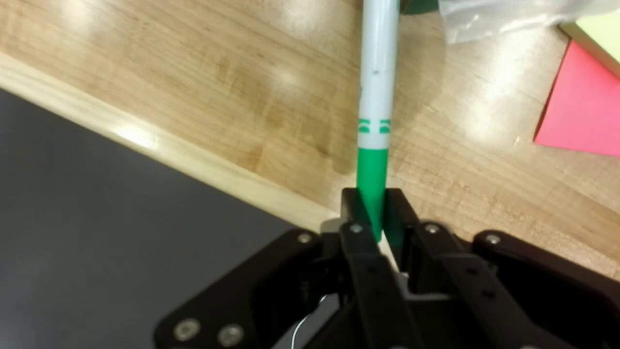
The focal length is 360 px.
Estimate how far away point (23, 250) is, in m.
0.247
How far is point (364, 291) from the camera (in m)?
0.087
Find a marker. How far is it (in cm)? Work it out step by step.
Location: (379, 83)
Endpoints: (359, 118), (390, 120)
Apparent span = sqrt((390 - 359)^2 + (120 - 118)^2) = 31 px
Actual span: about 1.4 cm
Depth = focal length * actual span / apparent span = 360 * 1.4 / 31 = 16.3 cm
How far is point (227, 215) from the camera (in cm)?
23.3
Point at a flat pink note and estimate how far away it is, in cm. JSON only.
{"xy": [581, 109], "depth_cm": 19.6}
